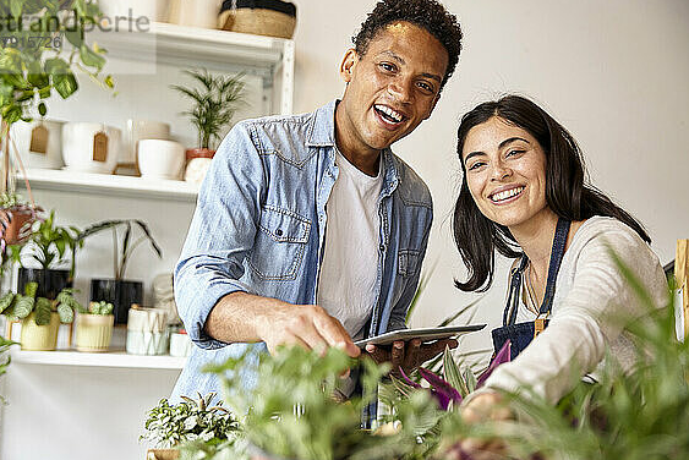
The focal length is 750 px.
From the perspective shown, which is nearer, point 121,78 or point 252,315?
point 252,315

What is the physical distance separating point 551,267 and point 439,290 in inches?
52.4

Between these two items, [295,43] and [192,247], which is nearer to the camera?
[192,247]

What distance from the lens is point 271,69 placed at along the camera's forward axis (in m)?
2.40

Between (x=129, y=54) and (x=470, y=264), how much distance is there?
1273 millimetres

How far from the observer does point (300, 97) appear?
2.53m

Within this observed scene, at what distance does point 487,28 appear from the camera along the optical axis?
278cm

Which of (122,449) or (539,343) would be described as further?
(122,449)

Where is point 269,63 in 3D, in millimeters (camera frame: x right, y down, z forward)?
(-234, -523, 2337)

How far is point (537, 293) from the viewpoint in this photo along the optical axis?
4.70 ft

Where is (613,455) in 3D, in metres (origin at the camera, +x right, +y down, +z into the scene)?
(0.18, 0.15, 0.50)

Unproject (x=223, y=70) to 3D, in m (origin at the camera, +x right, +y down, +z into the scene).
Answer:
(-0.39, -0.51, 2.40)

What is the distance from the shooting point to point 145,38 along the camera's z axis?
215cm

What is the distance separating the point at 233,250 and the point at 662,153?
7.19 ft

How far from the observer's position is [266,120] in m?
1.58

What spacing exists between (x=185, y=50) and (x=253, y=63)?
0.22m

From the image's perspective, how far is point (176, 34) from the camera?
2.13 metres

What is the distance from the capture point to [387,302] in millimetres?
1617

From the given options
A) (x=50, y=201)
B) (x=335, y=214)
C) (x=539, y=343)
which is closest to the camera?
(x=539, y=343)

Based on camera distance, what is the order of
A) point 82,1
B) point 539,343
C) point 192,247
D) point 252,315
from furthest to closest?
1. point 82,1
2. point 192,247
3. point 252,315
4. point 539,343

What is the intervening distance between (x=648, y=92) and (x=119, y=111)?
2.01 metres

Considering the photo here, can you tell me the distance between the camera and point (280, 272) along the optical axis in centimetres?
152

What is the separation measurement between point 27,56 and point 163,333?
0.82 m
